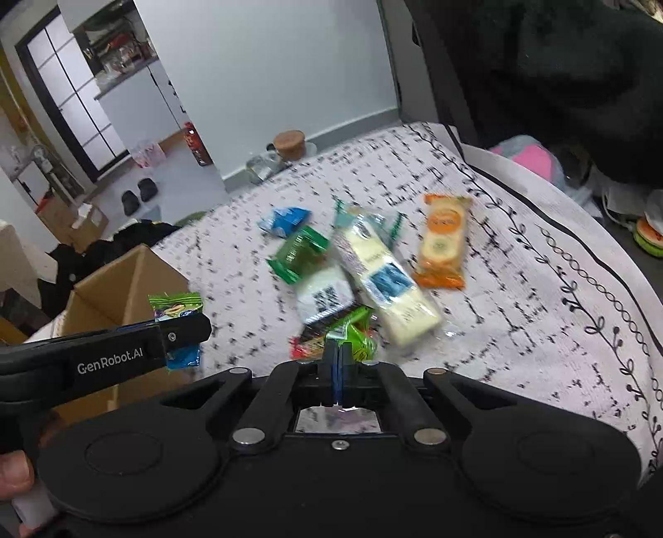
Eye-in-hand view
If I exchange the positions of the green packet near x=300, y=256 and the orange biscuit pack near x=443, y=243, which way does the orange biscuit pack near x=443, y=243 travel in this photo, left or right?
Left
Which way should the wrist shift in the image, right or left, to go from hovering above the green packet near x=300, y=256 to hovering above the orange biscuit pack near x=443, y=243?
Right
